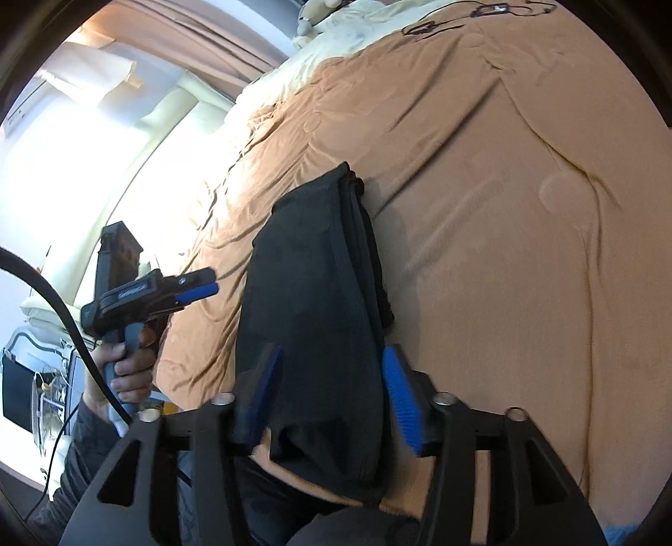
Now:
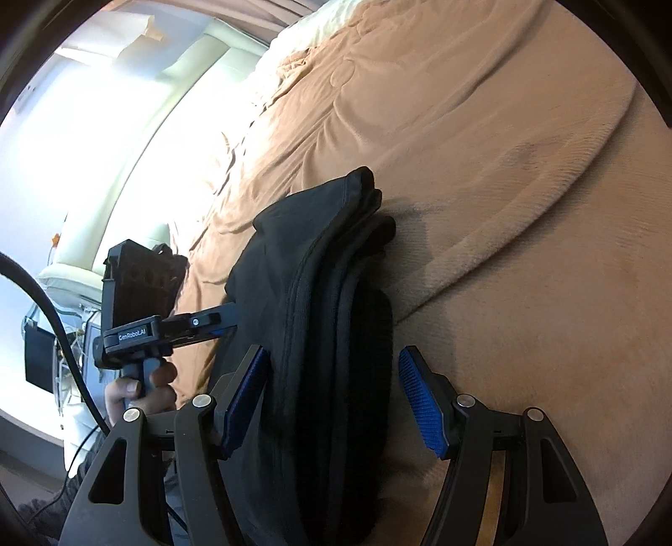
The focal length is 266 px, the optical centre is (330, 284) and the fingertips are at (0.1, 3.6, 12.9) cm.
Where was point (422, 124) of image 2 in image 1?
[369, 144]
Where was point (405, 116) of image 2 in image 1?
[360, 141]
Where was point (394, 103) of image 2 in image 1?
[352, 137]
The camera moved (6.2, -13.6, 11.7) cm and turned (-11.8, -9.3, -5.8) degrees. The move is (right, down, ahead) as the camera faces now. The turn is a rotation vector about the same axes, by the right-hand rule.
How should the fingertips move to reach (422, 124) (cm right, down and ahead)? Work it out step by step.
In image 1: (369, 144)
Lens distortion: too large to triangulate
Depth by eye ≈ 16.4 cm
Right of the camera ≈ 6.9 cm
Down from the camera ≈ -12.0 cm
Offset = (right, down, depth) - fingertips = (6.9, -12.0, 16.4) - (0.1, 3.6, 12.9) = (6.8, -15.6, 3.5) cm
Between the fingers? no
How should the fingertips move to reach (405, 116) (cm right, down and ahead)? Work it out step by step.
In image 1: (360, 141)
Lens distortion: significant, but it mostly cancels in the depth
Without the rotation = (360, 141) rotated by (11.8, 9.3, 5.8) degrees = (434, 59)
Shift in y = 59 - 116 = -57 px
Pixels from centre = 59 - 284 = -225 px
Depth = (focal length · move down - pixels from centre · move ahead) / shift = (266 · (-13.6) - (-225) · 11.7) / (-57) = (-3617.6 - (-2632.5)) / (-57) = -985.1 / (-57) = 17.3 cm
Right of the camera ≈ 5.9 cm
Down from the camera ≈ -13.2 cm
Offset = (right, down, depth) - fingertips = (5.9, -13.2, 17.3) - (0.1, 3.6, 12.9) = (5.8, -16.8, 4.4) cm
Between the fingers? no
